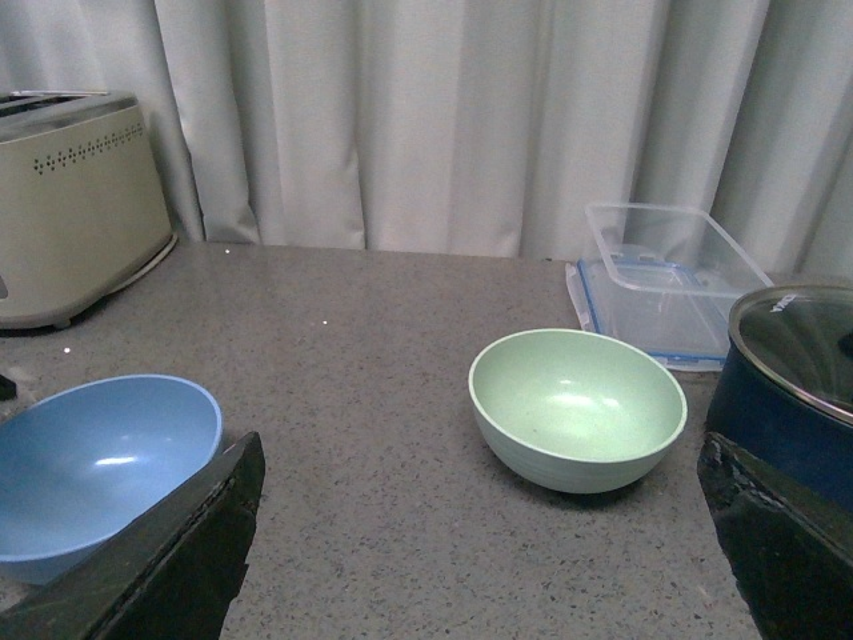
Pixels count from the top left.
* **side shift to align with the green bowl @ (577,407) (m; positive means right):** +0.104
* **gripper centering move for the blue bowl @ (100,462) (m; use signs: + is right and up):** -0.225, -0.183
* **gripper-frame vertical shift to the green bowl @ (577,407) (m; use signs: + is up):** -0.181
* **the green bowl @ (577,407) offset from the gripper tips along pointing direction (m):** 0.237
